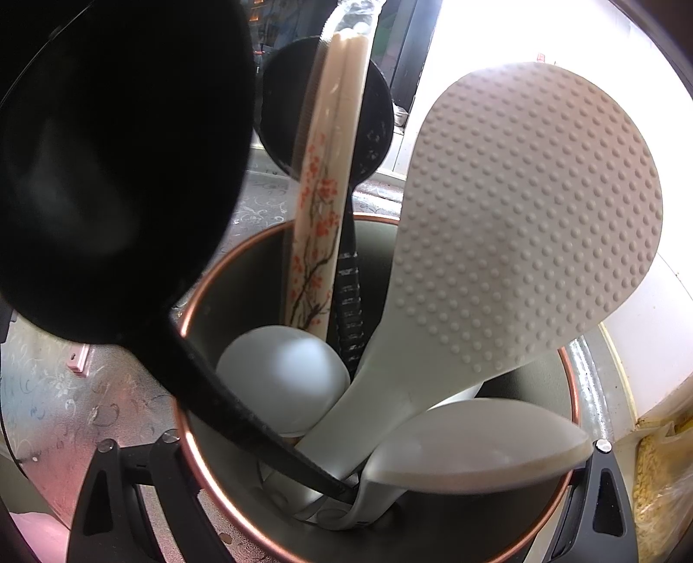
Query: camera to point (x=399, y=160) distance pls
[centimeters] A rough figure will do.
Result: 36
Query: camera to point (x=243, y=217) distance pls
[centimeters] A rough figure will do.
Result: 30
